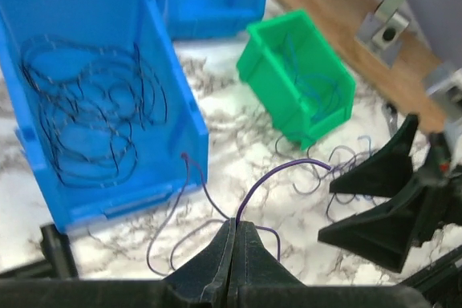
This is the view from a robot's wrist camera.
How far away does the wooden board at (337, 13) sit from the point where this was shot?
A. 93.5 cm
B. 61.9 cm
B
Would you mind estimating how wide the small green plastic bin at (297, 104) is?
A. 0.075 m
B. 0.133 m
B
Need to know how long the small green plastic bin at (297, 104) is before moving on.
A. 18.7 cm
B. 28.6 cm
A
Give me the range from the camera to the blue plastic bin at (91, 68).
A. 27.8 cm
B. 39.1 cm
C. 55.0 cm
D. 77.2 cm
B
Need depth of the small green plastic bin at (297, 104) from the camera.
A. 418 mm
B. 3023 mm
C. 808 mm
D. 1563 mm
A
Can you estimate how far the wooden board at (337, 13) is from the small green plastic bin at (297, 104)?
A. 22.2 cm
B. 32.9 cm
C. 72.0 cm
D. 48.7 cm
B
